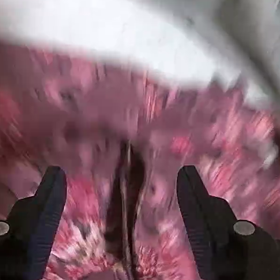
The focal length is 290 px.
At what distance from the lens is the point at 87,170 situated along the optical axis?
16.9 centimetres

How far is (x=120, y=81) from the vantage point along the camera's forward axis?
195 millimetres

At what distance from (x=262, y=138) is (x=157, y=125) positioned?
12.7cm

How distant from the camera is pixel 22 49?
6.67 inches

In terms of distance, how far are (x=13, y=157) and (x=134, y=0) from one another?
0.191 meters

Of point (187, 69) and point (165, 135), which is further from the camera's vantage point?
point (187, 69)

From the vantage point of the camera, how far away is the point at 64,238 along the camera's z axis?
0.147 meters

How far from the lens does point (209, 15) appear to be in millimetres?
282

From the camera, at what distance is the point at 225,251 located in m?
0.080

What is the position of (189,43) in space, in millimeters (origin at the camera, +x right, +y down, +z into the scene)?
(51, -99, 286)

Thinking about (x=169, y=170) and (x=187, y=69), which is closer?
(x=169, y=170)

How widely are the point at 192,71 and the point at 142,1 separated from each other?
8.6cm

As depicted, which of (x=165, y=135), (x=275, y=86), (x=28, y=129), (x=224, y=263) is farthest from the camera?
(x=275, y=86)

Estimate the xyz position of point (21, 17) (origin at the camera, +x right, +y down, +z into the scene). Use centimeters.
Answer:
(-8.3, -8.4, 17.8)

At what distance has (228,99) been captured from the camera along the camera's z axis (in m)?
0.250

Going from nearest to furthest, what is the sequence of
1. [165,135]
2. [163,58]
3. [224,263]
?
[224,263] < [165,135] < [163,58]

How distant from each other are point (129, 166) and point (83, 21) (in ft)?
0.391

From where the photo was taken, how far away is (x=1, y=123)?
0.151m

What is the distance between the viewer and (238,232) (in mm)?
82

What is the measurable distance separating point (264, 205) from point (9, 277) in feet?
0.802

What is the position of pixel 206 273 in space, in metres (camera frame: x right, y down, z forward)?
(0.021, 0.042, 0.082)

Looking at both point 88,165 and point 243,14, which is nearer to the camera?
point 88,165

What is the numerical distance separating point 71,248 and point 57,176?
0.058 meters
